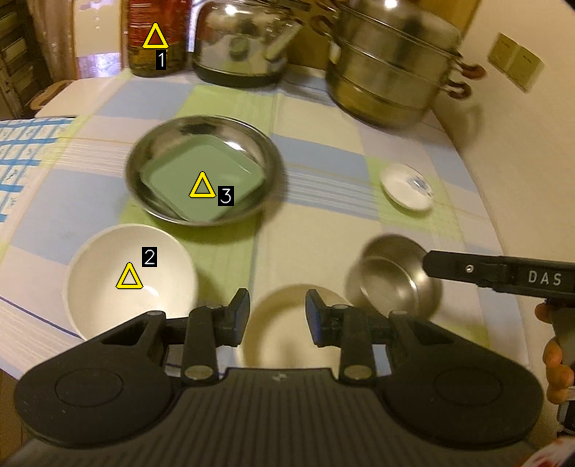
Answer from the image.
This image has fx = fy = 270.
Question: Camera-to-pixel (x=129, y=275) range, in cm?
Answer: Roughly 23.7 cm from the viewpoint.

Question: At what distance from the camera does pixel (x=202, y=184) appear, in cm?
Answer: About 35.0 cm.

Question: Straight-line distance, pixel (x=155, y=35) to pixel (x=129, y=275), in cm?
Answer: Just about 50.2 cm.

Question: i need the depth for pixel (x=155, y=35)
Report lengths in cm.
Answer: Somewhere near 40.3 cm.

